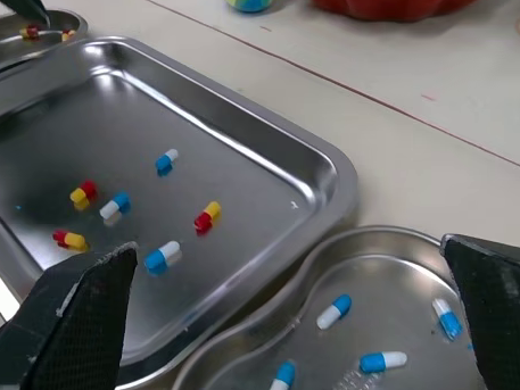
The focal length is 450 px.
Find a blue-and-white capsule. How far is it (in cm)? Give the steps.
Position in the image: (338, 308)
Endpoints: (319, 328), (350, 297)
Apparent span = √((350 - 319)² + (328 - 297)²) = 44 px
Real span ≈ 2.3 cm
Depth = focal length · real span / apparent span = 450 · 2.3 / 44 = 23.5 cm
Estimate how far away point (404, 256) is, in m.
0.24
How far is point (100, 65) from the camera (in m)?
0.41
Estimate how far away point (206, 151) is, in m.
0.33
